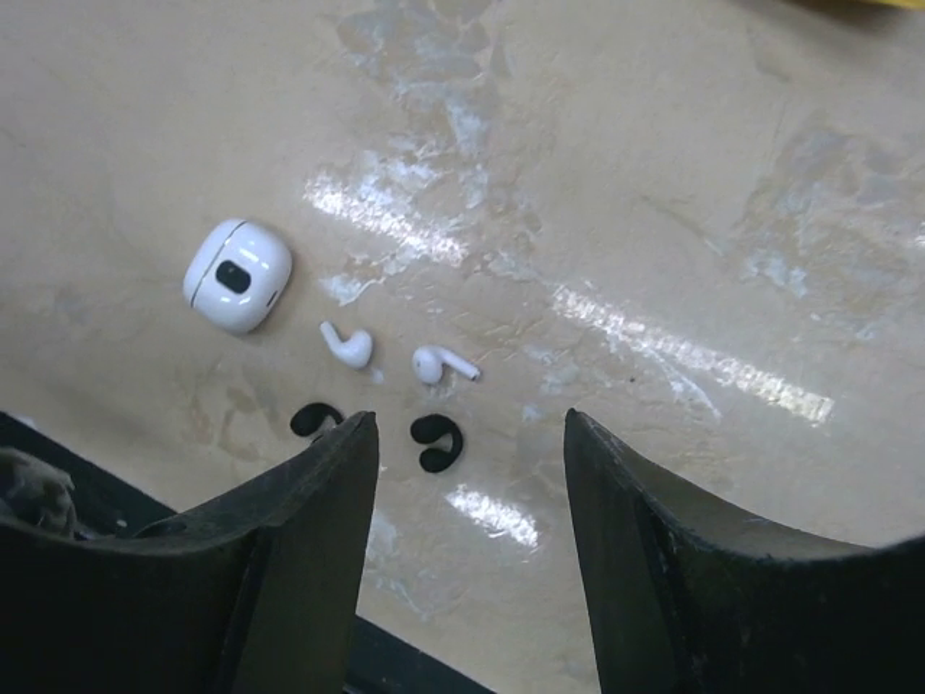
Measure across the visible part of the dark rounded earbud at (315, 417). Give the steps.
Physical span ~ 2.2 cm
Opposite edges: (291, 427), (335, 409)
Apparent span = sqrt((335 - 291)**2 + (427 - 409)**2) = 48 px
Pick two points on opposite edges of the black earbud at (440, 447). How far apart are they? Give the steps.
Physical span ~ 2.5 cm
Opposite edges: (431, 415), (446, 467)
Apparent span = sqrt((446 - 431)**2 + (467 - 415)**2) = 54 px
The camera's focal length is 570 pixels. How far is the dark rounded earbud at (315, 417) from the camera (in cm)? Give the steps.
Distance = focal length * physical span / apparent span = 570 * 2.2 / 48 = 26.1 cm
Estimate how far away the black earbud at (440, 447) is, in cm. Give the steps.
Distance = focal length * physical span / apparent span = 570 * 2.5 / 54 = 26.4 cm
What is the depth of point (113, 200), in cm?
31.2
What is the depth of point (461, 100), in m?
0.281
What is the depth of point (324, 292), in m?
0.286
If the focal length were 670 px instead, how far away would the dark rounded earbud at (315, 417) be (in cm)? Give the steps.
Distance = focal length * physical span / apparent span = 670 * 2.2 / 48 = 30.7 cm
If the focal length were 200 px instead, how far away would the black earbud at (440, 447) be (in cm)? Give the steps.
Distance = focal length * physical span / apparent span = 200 * 2.5 / 54 = 9.3 cm
